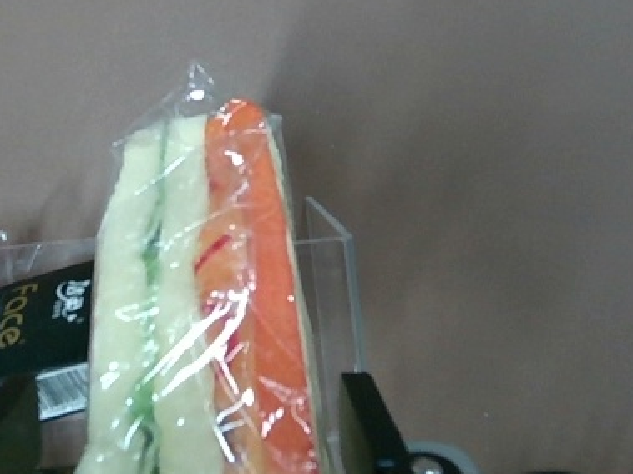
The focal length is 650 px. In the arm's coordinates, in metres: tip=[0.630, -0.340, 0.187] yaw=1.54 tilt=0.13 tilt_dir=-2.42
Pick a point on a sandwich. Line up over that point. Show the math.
Sandwich: at (202, 336)
Going straight down, the gripper lands at: (194, 390)
Error right in the image ≈ 0.005 m
Error up in the image ≈ 0.017 m
Image right, in the arm's axes = (cos(yaw), sin(yaw)) = (cos(1.54), sin(1.54)) = (0.031, 1.000)
Image up, in the arm's axes = (-sin(yaw), cos(yaw)) = (-1.000, 0.031)
Move = error right × image right + error up × image up = 0.005 × (0.031, 1.000) + 0.017 × (-1.000, 0.031) = (-0.017, 0.006) m
Target = tip + move = (0.630, -0.340) + (-0.017, 0.006) = (0.613, -0.334) m
Length of the move = √((-0.017)² + 0.006²) = 0.018 m
Lined up already (within 0.02 m)? 0.018 < 0.02, so yes
